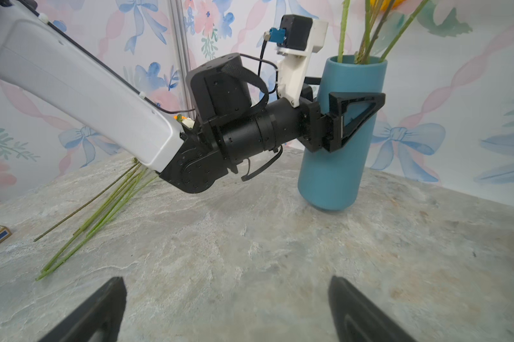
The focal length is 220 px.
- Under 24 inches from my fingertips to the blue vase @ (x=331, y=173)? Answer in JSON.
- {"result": true}
